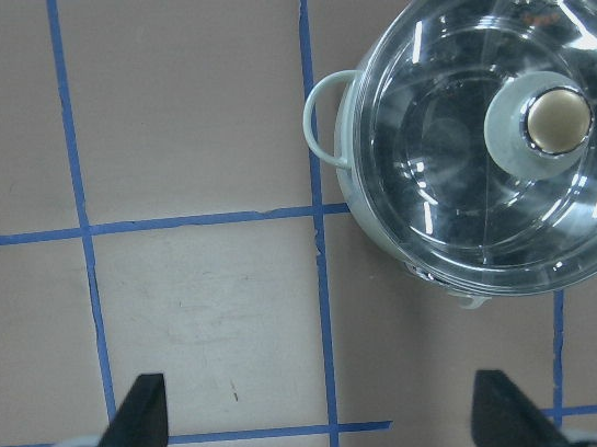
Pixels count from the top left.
> Compute the lateral displacement of the lid from the center of the fingertips.
120 mm to the right
> remaining fingertip advance to the lid?
206 mm
> Is moving up or moving down in the wrist cam view what aims the gripper at the lid?
up
